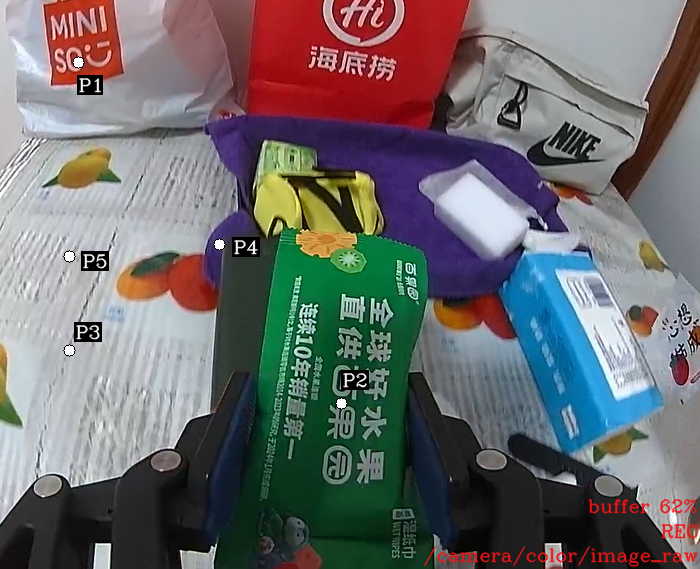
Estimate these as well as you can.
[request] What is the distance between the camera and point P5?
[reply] 26.9 cm, roughly.
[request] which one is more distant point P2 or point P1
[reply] My answer is point P1.
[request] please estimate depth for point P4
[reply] I'd estimate 26.6 cm.
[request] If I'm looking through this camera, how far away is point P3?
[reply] It's 22.2 cm away.
